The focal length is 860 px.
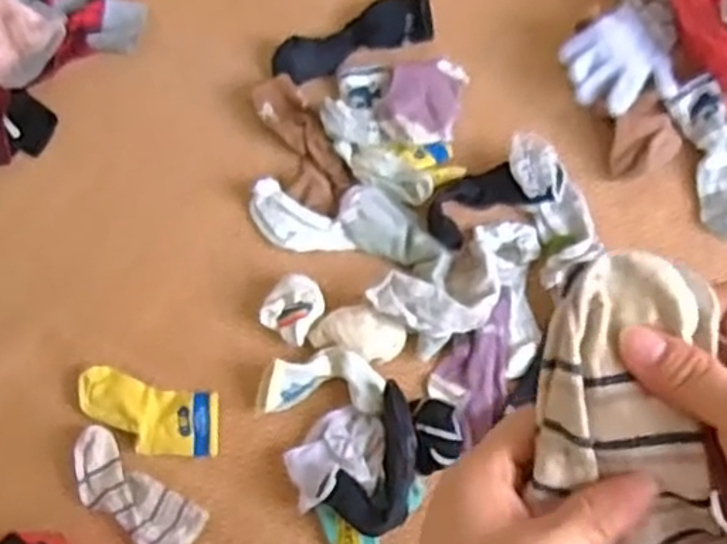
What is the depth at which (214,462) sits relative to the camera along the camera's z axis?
0.835 meters

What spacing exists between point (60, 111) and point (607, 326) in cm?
78.7

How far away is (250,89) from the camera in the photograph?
3.138 ft

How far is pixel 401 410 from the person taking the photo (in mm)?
788

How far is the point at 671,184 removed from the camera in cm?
89.1

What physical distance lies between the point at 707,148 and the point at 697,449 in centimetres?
61.5

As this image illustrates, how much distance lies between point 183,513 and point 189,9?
55.2 cm

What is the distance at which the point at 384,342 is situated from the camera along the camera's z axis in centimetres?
84.0

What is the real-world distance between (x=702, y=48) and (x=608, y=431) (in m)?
0.666

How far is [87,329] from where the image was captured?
89.5 centimetres

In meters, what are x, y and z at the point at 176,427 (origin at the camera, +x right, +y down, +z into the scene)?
(-0.188, 0.157, 0.848)

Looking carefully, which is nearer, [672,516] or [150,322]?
[672,516]

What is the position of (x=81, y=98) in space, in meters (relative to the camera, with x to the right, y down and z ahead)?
(-0.315, -0.191, 0.968)

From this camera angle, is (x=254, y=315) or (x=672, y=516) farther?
(x=254, y=315)

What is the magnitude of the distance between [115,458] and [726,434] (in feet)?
2.158

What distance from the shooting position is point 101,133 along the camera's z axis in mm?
959

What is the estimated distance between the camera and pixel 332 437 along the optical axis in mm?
814

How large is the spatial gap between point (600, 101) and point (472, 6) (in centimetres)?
18.0

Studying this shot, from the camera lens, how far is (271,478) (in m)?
0.828

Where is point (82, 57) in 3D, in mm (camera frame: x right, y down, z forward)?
(-314, -236, 974)
